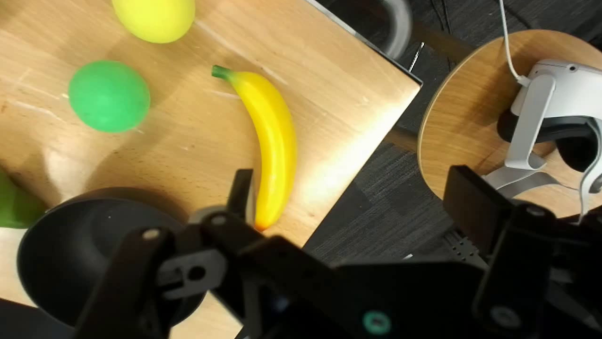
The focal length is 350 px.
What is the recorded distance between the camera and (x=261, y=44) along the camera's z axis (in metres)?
0.330

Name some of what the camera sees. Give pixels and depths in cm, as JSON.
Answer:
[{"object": "round matte-black bowl", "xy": [69, 255], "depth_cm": 38.1}]

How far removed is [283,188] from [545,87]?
36.0 centimetres

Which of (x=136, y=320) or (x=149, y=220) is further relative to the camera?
(x=149, y=220)

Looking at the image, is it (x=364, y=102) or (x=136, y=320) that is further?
(x=364, y=102)

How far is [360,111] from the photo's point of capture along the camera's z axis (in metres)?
0.366

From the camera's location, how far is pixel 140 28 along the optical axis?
0.905ft

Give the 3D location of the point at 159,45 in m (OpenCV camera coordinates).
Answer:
(-0.129, -0.114, 0.320)

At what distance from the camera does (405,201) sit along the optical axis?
1.386m

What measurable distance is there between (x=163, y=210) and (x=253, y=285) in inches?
11.83

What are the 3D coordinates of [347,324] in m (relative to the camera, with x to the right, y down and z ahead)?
(0.009, 0.029, 0.066)

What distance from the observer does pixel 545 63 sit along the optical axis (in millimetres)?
465

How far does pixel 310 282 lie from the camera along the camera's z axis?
7.7 cm

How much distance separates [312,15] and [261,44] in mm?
55

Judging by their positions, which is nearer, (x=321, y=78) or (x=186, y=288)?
(x=186, y=288)

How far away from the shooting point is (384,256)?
147.8 cm

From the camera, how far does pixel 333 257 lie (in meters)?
1.461

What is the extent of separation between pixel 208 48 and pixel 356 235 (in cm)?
121.3
